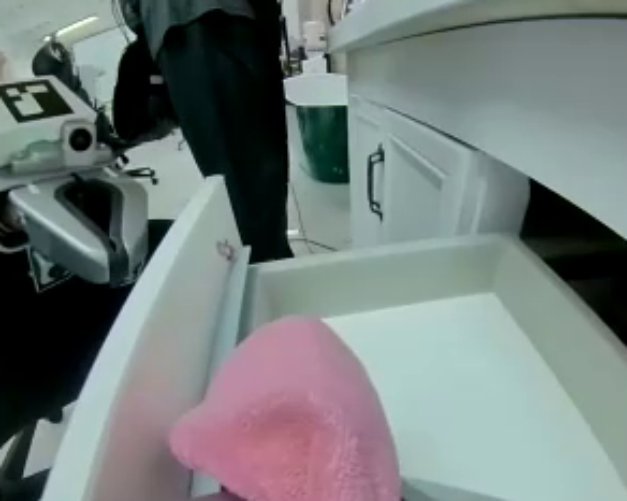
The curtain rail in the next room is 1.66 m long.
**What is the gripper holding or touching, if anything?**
It appears to be holding a fluffy pink cloth.

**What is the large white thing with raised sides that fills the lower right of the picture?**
An open drawer

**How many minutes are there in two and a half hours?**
150 minutes

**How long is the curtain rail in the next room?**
The curtain rail is 1.66 m long.

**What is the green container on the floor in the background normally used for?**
Holding rubbish

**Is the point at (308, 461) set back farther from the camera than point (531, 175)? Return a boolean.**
False

